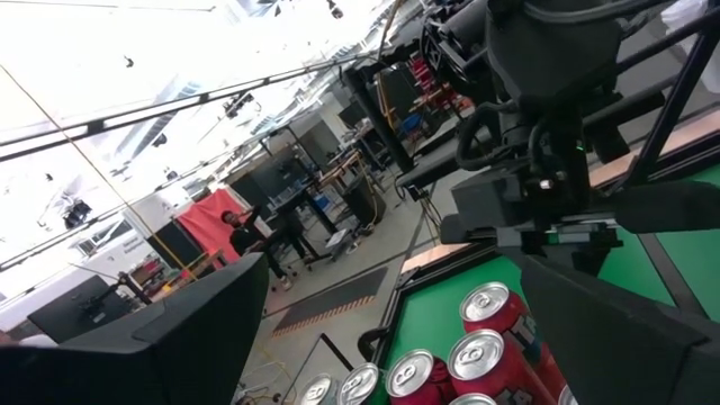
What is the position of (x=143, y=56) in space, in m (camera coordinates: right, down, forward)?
(-2.180, -1.479, 3.580)

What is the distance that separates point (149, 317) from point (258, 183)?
4554 millimetres

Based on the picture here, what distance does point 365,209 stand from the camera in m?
4.724

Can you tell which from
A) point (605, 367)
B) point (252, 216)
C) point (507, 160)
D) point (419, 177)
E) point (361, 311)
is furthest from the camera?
point (252, 216)

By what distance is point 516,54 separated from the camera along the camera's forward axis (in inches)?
8.01

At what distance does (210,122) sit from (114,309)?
2.820m

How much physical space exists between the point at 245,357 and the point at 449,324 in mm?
627

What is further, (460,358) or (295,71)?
(295,71)

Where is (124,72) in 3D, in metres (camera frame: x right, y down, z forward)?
(-2.326, -1.298, 3.512)

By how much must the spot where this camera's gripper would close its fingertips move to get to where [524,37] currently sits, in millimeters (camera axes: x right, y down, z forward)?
(80, -113, 93)

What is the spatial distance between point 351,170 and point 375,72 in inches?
156.89

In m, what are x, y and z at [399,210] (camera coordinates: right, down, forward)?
(0.465, 0.064, 4.632)

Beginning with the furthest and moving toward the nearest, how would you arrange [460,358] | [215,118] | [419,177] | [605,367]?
1. [215,118]
2. [419,177]
3. [460,358]
4. [605,367]

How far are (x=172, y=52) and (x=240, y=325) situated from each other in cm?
450.8

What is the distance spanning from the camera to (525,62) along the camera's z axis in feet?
0.660

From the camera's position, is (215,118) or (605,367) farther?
(215,118)

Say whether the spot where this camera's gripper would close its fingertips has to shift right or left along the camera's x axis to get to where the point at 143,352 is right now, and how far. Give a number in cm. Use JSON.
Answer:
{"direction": "left", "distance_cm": 4.4}

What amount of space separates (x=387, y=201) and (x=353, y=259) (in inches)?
48.52

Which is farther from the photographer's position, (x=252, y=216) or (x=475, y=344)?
(x=252, y=216)

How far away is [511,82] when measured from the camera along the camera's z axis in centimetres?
20.6

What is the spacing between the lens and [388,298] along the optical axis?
9.321 feet

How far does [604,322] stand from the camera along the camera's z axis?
74 mm

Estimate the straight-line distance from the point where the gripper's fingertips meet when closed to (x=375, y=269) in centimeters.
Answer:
345.4

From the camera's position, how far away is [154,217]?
4773mm

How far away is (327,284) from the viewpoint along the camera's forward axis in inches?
156.84

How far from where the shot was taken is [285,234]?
4692mm

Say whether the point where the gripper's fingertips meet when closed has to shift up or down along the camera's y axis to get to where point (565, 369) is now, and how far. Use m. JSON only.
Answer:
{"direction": "down", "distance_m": 0.021}
